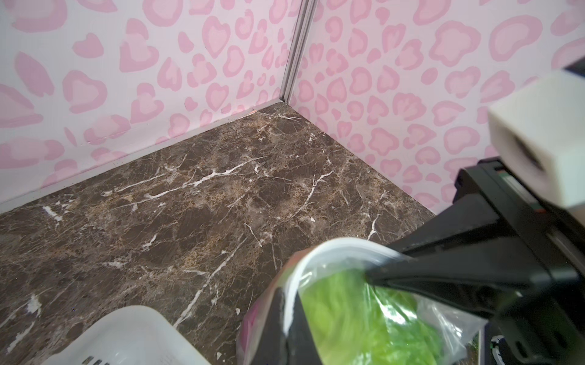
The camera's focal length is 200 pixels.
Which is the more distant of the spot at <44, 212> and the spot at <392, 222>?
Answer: the spot at <392, 222>
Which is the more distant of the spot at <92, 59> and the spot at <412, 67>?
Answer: the spot at <412, 67>
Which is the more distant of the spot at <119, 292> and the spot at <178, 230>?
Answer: the spot at <178, 230>
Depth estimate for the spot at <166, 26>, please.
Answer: about 36.8cm
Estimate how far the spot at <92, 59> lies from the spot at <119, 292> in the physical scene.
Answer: about 33.3cm
